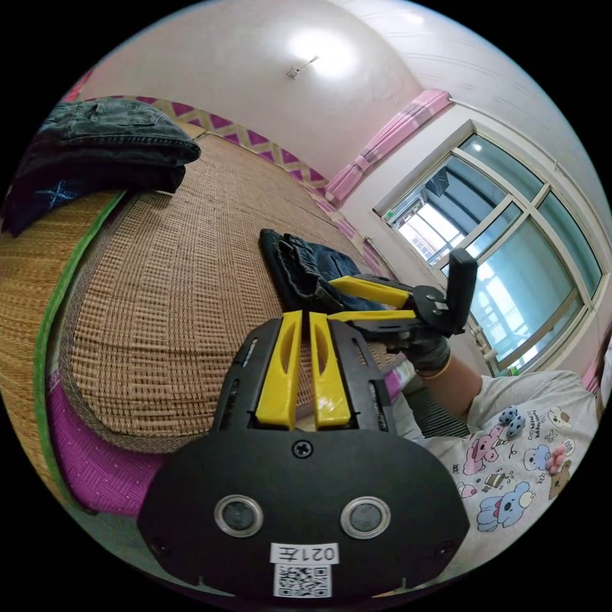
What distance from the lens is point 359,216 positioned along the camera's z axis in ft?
6.680

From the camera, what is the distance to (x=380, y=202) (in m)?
1.868

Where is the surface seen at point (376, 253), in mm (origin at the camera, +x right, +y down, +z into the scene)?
(722, -625, 1790)

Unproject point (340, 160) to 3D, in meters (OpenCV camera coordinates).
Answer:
(0.456, -2.173, 2.015)

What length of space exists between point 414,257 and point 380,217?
0.684 m

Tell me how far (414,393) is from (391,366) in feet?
4.341

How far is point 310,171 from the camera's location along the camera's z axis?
2066mm

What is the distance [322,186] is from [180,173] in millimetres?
2615

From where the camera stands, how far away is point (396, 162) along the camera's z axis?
5.480 ft

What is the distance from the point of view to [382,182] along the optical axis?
182.3 centimetres

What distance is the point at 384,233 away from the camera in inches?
72.02

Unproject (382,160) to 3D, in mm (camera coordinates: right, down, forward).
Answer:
(984, -2027, 1788)

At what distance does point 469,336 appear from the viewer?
122.6cm

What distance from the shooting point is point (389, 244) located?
5.855 feet

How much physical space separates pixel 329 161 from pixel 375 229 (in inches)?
49.30

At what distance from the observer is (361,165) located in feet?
6.057
